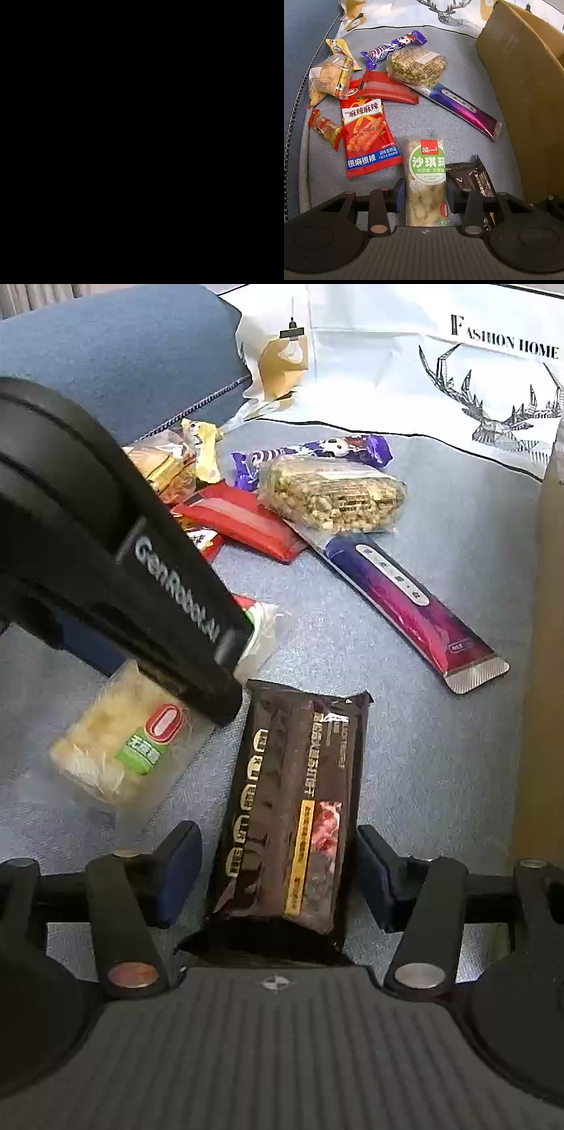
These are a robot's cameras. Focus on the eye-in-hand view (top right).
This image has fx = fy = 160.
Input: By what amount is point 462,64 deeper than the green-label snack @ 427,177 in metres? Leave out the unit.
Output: 0.12
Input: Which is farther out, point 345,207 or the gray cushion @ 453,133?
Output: gray cushion @ 453,133
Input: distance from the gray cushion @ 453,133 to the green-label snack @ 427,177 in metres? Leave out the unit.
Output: 0.09
